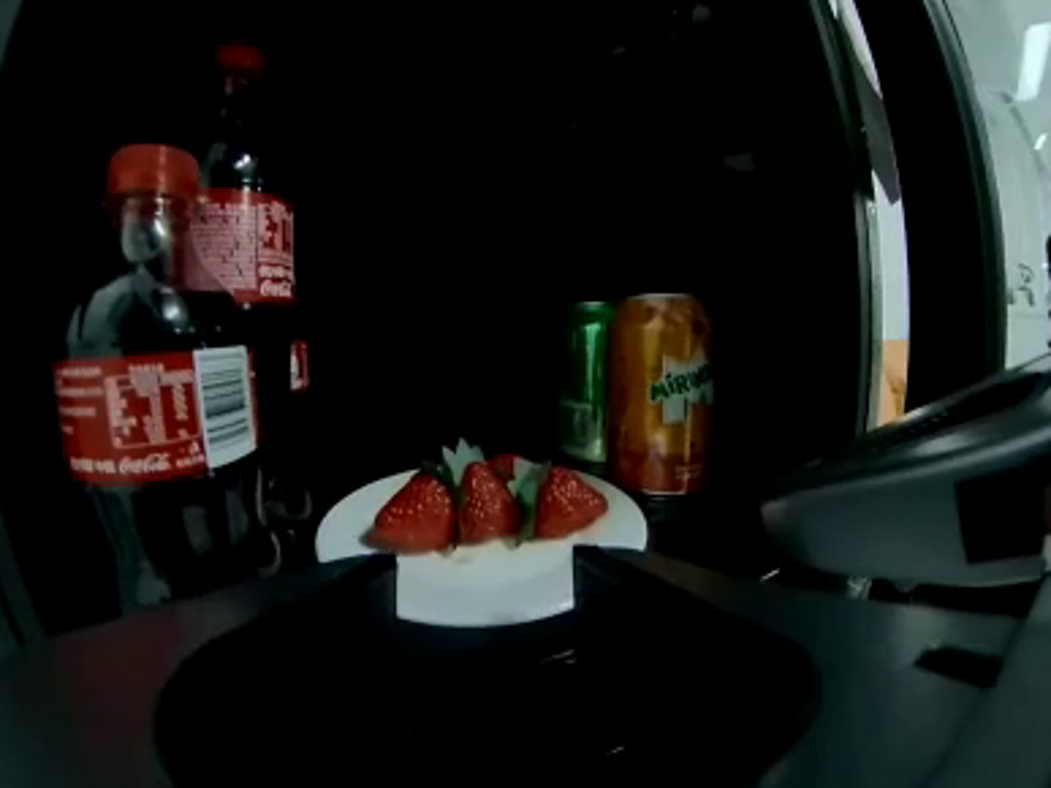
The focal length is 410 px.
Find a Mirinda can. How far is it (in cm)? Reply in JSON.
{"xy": [664, 387], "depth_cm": 20.3}
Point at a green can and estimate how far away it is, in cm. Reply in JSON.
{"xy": [582, 381], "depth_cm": 26.1}
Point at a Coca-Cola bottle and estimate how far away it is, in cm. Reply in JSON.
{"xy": [158, 392], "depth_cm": 8.7}
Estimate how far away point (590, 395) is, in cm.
25.7
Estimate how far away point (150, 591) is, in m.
0.090
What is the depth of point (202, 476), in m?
0.095
